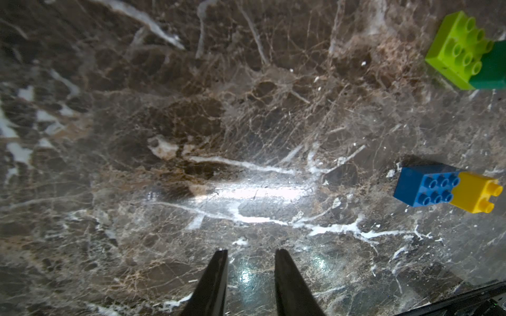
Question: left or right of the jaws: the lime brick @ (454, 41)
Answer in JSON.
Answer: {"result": "right"}

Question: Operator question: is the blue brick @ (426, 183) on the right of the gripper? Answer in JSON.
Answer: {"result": true}

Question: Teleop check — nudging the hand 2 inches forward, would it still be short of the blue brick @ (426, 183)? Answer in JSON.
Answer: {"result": true}

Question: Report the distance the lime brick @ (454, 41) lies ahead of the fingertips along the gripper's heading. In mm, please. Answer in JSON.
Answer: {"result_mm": 97}

